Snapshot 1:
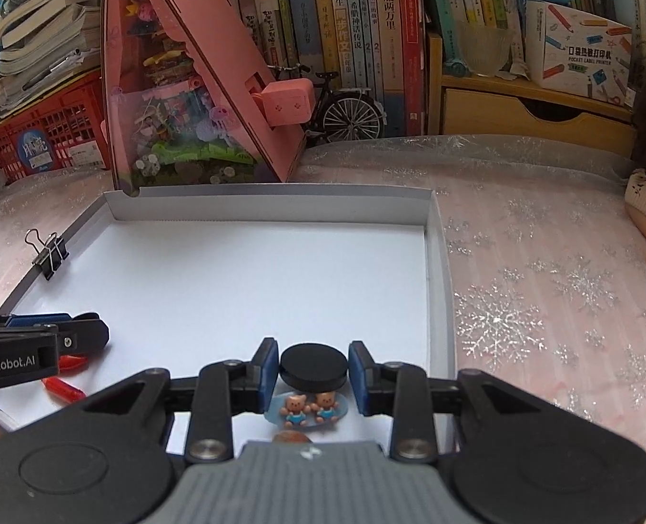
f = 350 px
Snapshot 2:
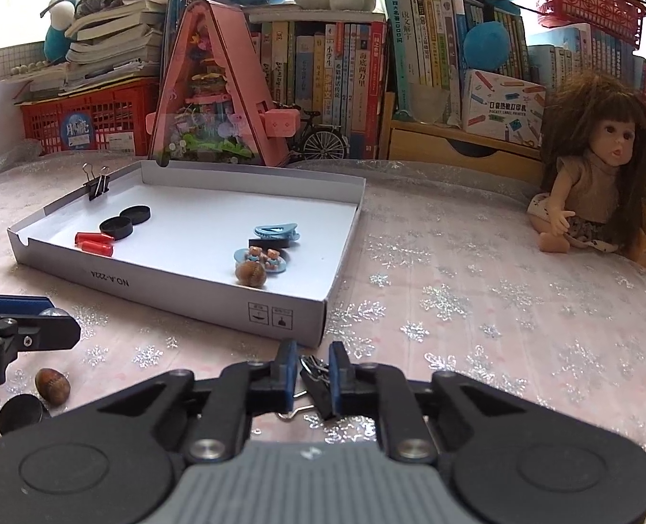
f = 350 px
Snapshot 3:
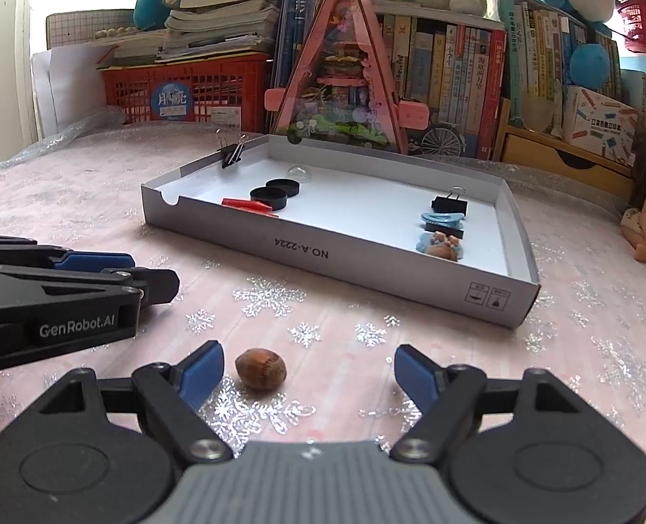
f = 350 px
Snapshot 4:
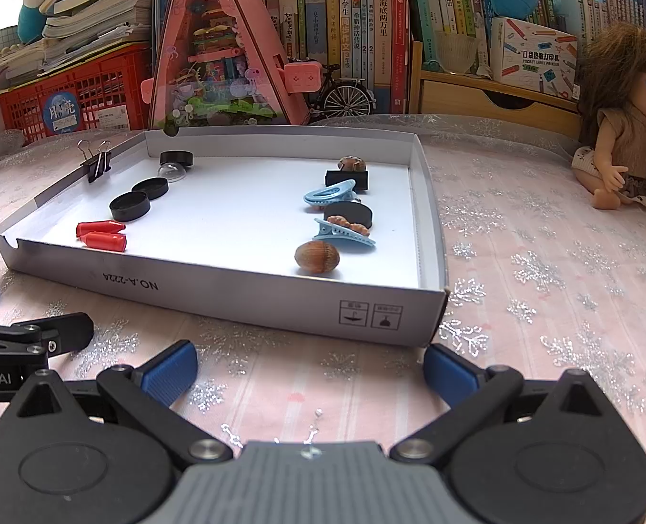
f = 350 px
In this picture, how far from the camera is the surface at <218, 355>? 15.1 cm.
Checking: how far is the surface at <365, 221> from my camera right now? 23.1 cm.
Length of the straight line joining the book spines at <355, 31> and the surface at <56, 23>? 46.8 cm.
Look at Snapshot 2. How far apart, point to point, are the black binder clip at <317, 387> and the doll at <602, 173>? 42.6 cm.
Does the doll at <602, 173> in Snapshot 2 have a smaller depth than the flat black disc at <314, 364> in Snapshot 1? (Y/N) N.
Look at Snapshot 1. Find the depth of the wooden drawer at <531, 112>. 29.2 cm.
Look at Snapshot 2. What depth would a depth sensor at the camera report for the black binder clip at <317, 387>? 17.4 cm.
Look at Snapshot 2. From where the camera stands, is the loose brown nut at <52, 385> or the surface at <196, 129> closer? The loose brown nut at <52, 385>.
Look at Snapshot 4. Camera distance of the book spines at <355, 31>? 40.0 cm.
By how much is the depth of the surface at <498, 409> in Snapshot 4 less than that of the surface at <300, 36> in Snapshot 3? 39.7 cm.
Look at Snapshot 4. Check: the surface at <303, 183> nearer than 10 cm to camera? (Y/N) N.
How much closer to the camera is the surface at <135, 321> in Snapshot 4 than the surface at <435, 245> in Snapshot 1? 5.1 cm.
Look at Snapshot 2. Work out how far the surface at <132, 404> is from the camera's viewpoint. 7.0 cm.
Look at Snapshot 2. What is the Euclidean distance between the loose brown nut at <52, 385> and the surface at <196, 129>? 37.1 cm.
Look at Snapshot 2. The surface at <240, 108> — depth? 38.9 cm.
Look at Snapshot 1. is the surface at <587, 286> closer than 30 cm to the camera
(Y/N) Y.
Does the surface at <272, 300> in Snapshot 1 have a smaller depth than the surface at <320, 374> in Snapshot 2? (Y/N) N.
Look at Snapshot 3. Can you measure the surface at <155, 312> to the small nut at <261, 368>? 8.4 cm.
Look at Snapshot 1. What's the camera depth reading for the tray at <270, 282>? 23.0 cm.
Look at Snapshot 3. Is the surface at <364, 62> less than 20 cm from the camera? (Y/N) N.
